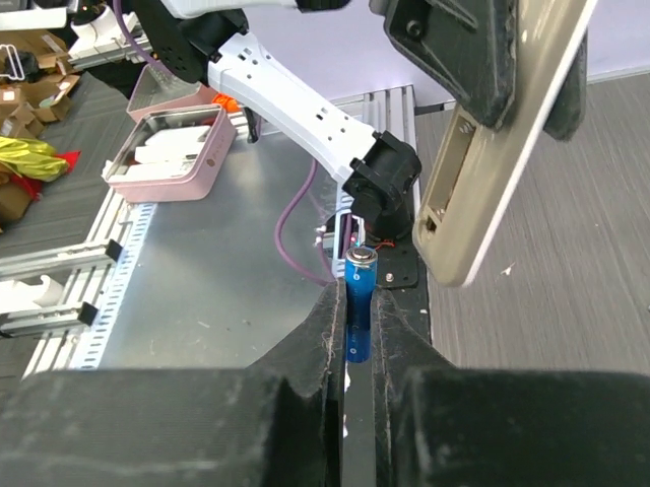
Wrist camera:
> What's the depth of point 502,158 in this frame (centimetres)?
16 centimetres
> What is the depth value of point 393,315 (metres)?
0.11 metres
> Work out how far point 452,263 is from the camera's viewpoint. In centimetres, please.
19 centimetres
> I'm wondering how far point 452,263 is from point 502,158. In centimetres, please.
5 centimetres
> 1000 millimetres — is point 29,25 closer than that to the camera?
Yes
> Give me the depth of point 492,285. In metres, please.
0.52 metres
